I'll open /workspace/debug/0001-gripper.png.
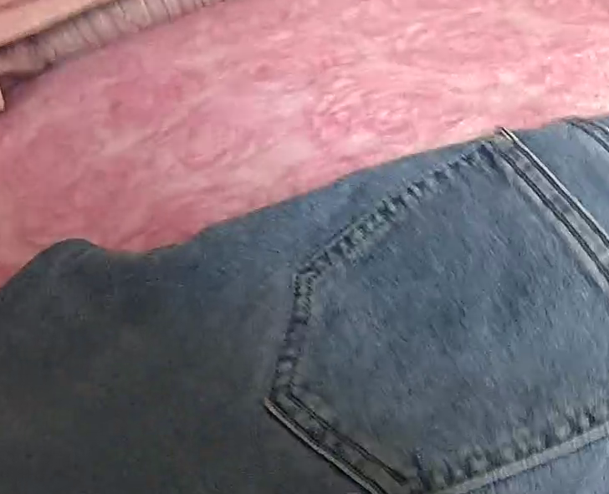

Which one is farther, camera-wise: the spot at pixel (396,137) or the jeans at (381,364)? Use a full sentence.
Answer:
Of the spot at pixel (396,137) and the jeans at (381,364), the more remote from the camera is the spot at pixel (396,137).
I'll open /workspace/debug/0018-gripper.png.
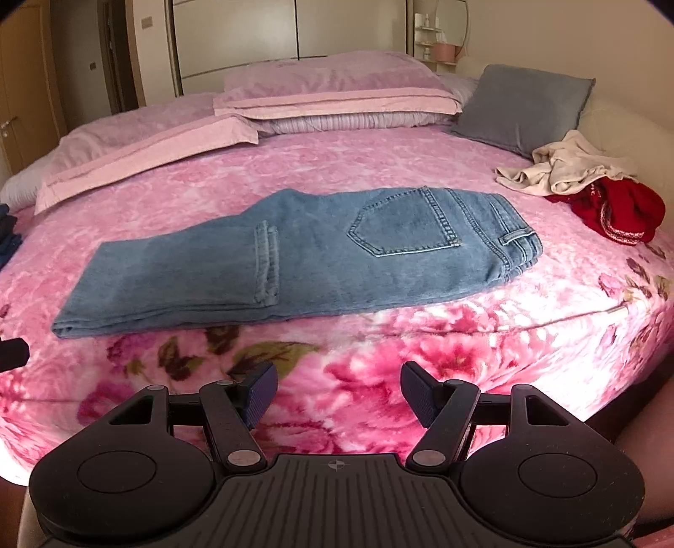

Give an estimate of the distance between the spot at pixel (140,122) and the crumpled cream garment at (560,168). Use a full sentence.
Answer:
The 3D distance between the spot at pixel (140,122) and the crumpled cream garment at (560,168) comes to 114.4cm.
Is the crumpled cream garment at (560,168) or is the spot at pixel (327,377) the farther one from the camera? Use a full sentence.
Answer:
Of the crumpled cream garment at (560,168) and the spot at pixel (327,377), the more distant from the viewpoint is the crumpled cream garment at (560,168).
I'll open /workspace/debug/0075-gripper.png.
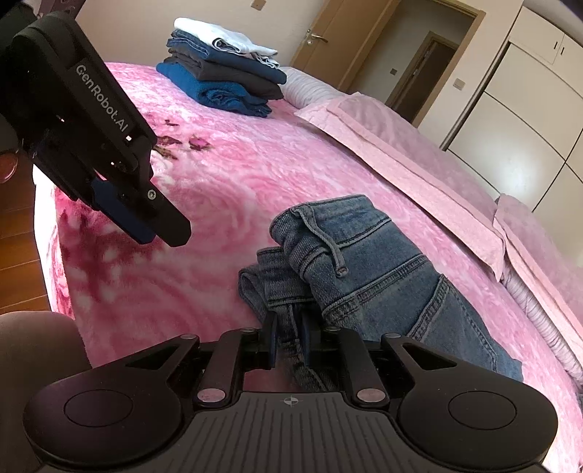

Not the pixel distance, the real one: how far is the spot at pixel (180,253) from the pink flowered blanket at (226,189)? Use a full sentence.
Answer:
The 3D distance between the spot at pixel (180,253) and the pink flowered blanket at (226,189) comes to 12.0cm.
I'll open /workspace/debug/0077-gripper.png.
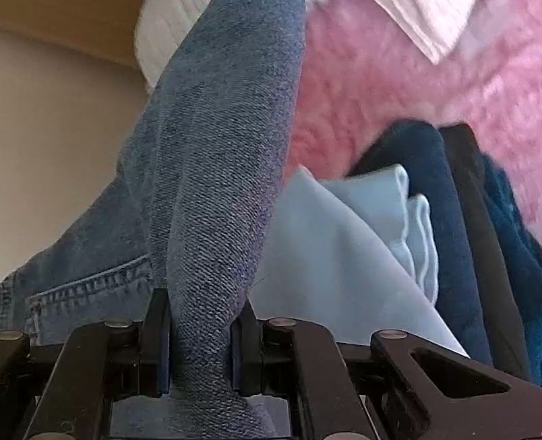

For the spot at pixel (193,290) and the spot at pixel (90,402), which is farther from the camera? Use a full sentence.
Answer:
As for the spot at pixel (193,290) and the spot at pixel (90,402), the farther away is the spot at pixel (193,290).
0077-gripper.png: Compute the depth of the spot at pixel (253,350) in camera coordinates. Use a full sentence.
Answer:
Judging by eye, the spot at pixel (253,350) is 9.9cm from the camera.
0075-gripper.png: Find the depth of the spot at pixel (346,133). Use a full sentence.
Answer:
The spot at pixel (346,133) is at a depth of 71.7cm.
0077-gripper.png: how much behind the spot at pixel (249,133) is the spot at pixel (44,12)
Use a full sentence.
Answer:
Relative to the spot at pixel (249,133), the spot at pixel (44,12) is further back by 130.0cm.
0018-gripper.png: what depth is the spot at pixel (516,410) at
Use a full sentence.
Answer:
The spot at pixel (516,410) lies at roughly 6.9cm from the camera.
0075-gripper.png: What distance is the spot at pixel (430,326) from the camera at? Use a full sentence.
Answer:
The range from the camera to the spot at pixel (430,326) is 17.4cm.
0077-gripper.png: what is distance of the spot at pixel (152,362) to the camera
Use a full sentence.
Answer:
Looking through the camera, the spot at pixel (152,362) is about 9.1cm away.
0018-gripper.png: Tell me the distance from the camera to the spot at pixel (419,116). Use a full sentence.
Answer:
Looking through the camera, the spot at pixel (419,116) is about 89.9cm away.
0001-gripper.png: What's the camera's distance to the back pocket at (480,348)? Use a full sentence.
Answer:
The depth of the back pocket at (480,348) is 19.5cm.
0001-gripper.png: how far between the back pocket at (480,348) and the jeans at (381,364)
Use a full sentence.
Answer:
The real-world distance between the back pocket at (480,348) and the jeans at (381,364) is approximately 3.4cm.
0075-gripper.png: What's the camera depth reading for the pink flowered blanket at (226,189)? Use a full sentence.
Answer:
The pink flowered blanket at (226,189) sits 28.9cm from the camera.
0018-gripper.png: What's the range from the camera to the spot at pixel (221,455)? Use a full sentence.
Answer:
Measured from the camera, the spot at pixel (221,455) is 5.7cm away.
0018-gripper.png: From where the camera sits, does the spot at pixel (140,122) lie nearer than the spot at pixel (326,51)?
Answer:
Yes
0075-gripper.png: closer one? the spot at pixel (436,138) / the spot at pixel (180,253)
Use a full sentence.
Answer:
Looking at the spot at pixel (436,138) and the spot at pixel (180,253), the camera sits closer to the spot at pixel (180,253).
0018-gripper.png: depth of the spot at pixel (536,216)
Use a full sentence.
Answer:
The camera is separated from the spot at pixel (536,216) by 47.9cm.
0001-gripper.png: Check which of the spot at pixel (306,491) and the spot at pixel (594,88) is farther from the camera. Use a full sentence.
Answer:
Of the pair the spot at pixel (306,491) and the spot at pixel (594,88), the one farther out is the spot at pixel (594,88).
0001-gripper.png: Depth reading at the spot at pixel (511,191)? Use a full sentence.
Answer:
Looking through the camera, the spot at pixel (511,191) is about 22.0cm away.
